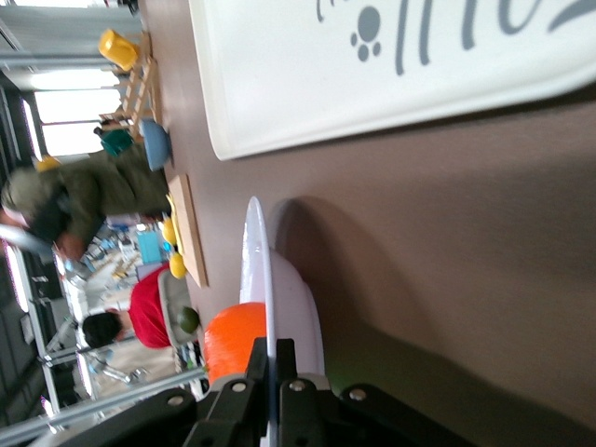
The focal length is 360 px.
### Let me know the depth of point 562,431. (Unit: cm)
9.7 cm

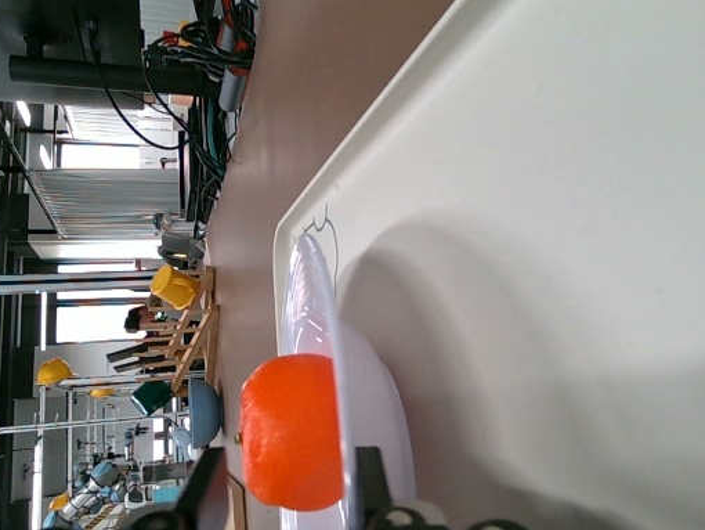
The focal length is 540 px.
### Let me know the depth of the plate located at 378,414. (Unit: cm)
18.4 cm

